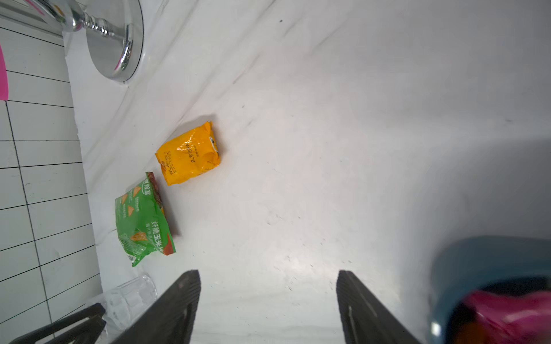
Q: Estimate depth: point (207,72). Report lengths in centimetres.
A: 26.1 centimetres
Q: Estimate depth: point (122,142). Report lengths in centimetres.
A: 38.3 centimetres
Q: Estimate depth: point (221,152). Report lengths in centimetres.
A: 26.4 centimetres
Q: Estimate depth: point (424,56). Report lengths in centimetres.
A: 15.2 centimetres
Q: Estimate depth: point (444,300). Report lengths in centimetres.
A: 11.1 centimetres
Q: Estimate depth: point (176,119). Report lengths in centimetres.
A: 30.1 centimetres
